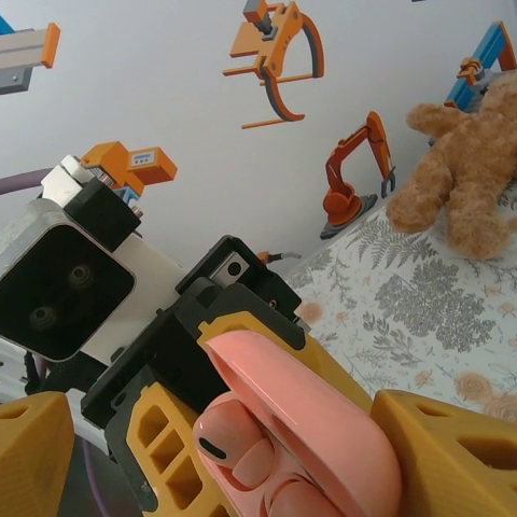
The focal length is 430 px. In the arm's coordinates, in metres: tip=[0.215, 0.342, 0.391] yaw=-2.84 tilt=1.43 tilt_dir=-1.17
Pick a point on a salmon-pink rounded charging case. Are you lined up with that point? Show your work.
Salmon-pink rounded charging case: at (329, 444)
Going straight down, the gripper lands at: (255, 440)
Error right in the image ≈ 0.023 m
Error up in the image ≈ -0.014 m
Image right, in the arm's axes = (cos(yaw), sin(yaw)) = (cos(-2.84), sin(-2.84)) = (-0.955, -0.297)
Image up, in the arm's axes = (-sin(yaw), cos(yaw)) = (0.297, -0.955)
Move = error right × image right + error up × image up = 0.023 × (-0.955, -0.297) + (-0.014) × (0.297, -0.955) = (-0.026, 0.007) m
New position = tip + move = (0.215, 0.342) + (-0.026, 0.007) = (0.189, 0.349) m
Distance to move = √((-0.026)² + 0.007²) = 0.027 m
Lined up (within 0.02 m)? 0.027 ≥ 0.02, so no
